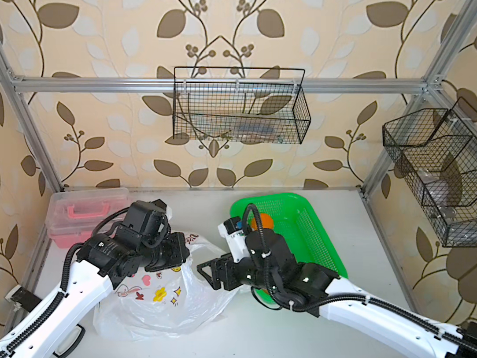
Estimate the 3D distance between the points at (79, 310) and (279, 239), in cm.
34.5
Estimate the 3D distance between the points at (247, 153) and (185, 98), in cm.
30.5
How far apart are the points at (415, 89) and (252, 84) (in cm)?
47.3
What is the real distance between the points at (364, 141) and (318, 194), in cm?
23.5
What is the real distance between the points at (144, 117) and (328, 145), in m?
0.634
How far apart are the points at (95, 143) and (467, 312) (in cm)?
118.1
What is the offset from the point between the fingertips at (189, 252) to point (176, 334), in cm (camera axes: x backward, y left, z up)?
-2.7, 3.0, -20.0
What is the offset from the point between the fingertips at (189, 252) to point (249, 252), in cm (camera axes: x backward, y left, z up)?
17.7, -10.9, 1.7
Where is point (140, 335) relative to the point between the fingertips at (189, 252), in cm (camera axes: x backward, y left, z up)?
-3.0, 11.7, -20.2
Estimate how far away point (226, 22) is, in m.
0.832
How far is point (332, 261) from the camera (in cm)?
93.3
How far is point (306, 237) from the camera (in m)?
1.048
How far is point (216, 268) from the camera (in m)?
0.671
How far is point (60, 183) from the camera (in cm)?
125.2
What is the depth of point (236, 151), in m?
1.147
